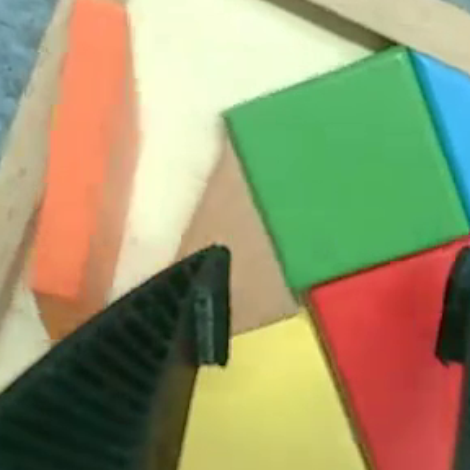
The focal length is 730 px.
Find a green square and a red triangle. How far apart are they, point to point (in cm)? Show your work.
Green square: pixel (341, 154), depth ≈ 13.0 cm
Red triangle: pixel (377, 317), depth ≈ 13.5 cm
Offset in the image plane ≈ 3.1 cm
Depth offset = 13.5 − 13.0 = 0.5 cm
Total distance = √(offset in the image plane² + depth offset²) = √(3.1² + 0.5²) = 3.1 cm
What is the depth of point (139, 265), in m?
0.14
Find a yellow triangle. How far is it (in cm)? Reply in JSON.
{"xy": [271, 452], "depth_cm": 14.0}
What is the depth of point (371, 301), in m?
0.13
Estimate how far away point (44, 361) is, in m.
0.09
